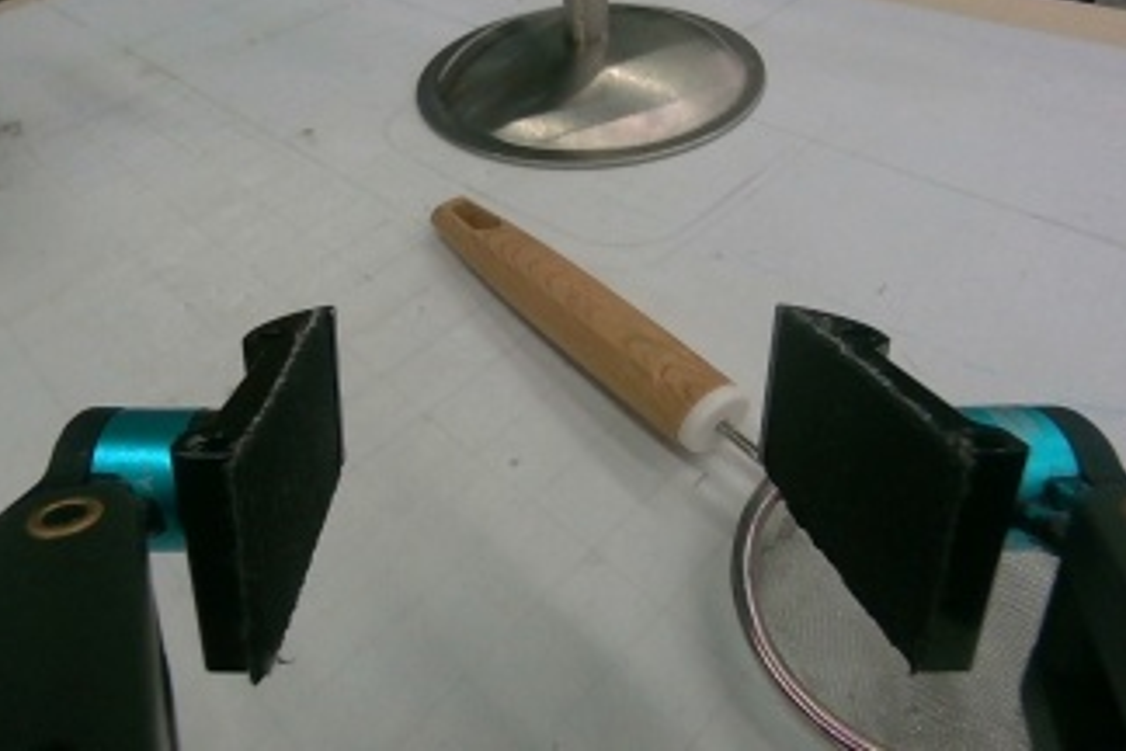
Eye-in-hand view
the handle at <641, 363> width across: 19mm
